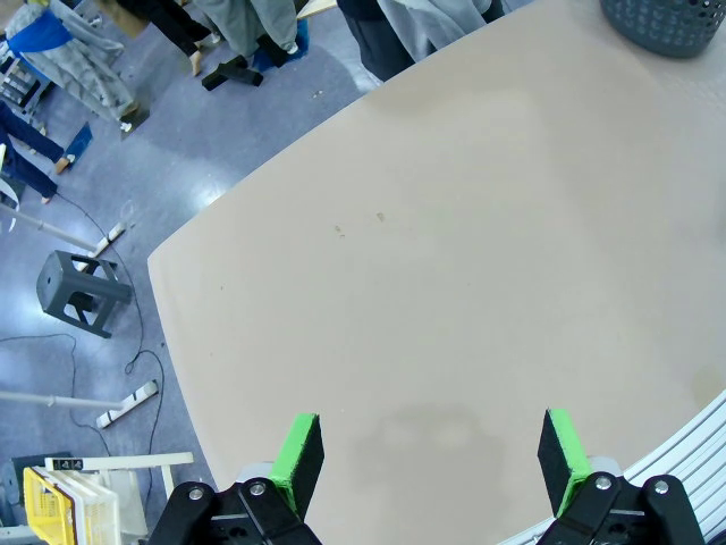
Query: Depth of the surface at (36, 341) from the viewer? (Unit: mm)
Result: Approximately 2170 millimetres.
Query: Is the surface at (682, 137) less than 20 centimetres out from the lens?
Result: No.
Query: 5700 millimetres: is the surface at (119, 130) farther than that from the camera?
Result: No.
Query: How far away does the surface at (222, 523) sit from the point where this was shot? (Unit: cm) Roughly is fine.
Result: Approximately 8 centimetres.
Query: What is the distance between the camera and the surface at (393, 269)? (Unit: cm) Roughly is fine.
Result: Approximately 48 centimetres.
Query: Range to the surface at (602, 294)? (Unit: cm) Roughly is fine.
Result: Approximately 39 centimetres.
